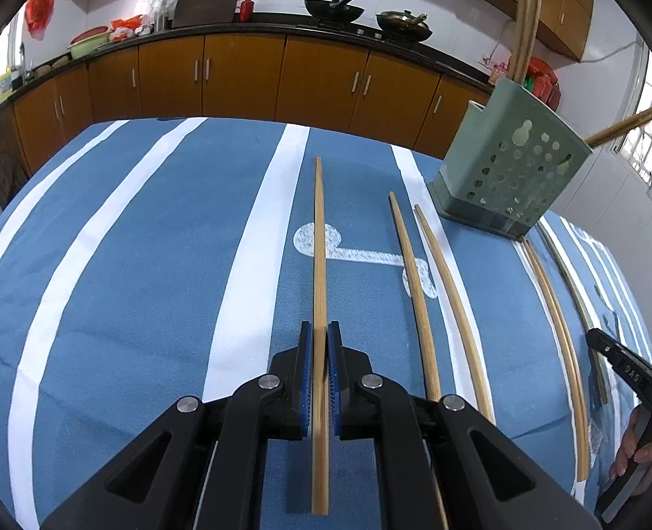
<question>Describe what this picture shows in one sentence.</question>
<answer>Black gripper jaws reach over a table with a blue and white striped cover, where several thin wooden sticks lie near a green holder, with kitchen cabinets and a counter behind.</answer>
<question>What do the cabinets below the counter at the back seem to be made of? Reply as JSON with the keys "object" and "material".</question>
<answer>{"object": "cabinets", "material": "wood"}</answer>
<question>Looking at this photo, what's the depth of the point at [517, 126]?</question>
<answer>145 mm</answer>
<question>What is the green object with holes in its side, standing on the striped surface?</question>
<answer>A utensil holder</answer>
